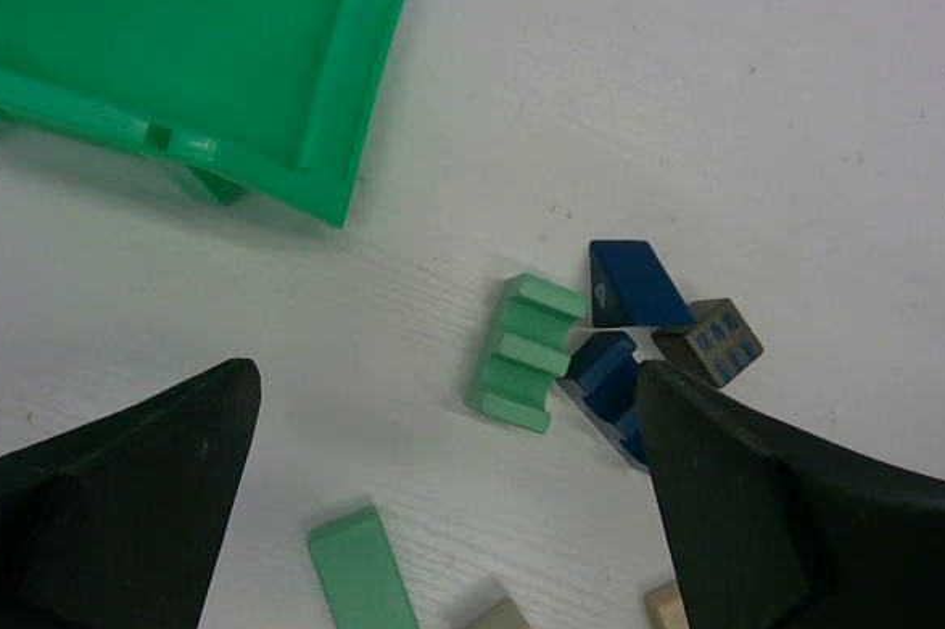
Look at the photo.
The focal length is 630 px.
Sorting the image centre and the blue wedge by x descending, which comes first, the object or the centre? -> the object
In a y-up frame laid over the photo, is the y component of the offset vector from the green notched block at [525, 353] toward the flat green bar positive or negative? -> negative
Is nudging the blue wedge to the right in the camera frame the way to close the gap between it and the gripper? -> no
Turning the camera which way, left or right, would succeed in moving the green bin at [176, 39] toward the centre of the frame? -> left
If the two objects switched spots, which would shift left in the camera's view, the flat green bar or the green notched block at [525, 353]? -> the green notched block
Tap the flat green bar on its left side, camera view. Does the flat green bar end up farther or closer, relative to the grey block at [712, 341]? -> closer
